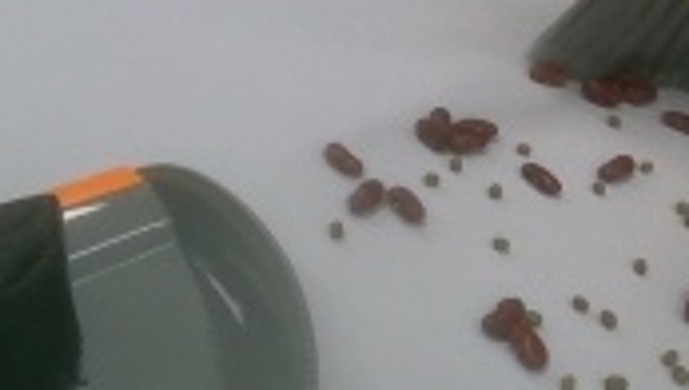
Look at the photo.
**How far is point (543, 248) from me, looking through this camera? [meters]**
0.270 meters.

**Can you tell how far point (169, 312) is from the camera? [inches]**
9.1 inches.

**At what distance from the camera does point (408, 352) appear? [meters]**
0.232 meters.

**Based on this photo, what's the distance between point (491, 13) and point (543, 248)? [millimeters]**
162 millimeters.

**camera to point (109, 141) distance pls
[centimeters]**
29.0 centimeters.

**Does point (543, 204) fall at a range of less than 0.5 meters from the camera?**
Yes.

